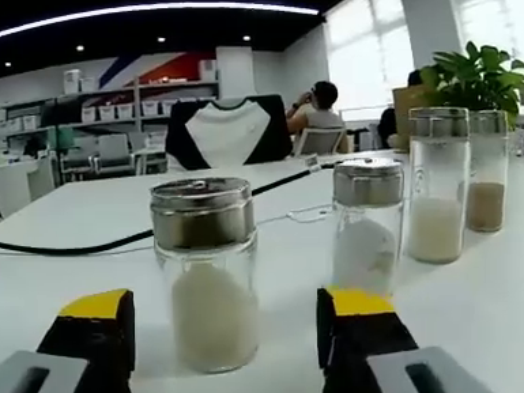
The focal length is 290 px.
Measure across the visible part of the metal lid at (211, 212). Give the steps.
Actual size ~ 3.9 cm
Edge pixels: (153, 217), (252, 210)
Size in pixels = sqrt((252 - 153)**2 + (217 - 210)**2) = 99 px
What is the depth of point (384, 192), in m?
0.138
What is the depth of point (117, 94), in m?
4.580
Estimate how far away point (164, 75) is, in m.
4.849
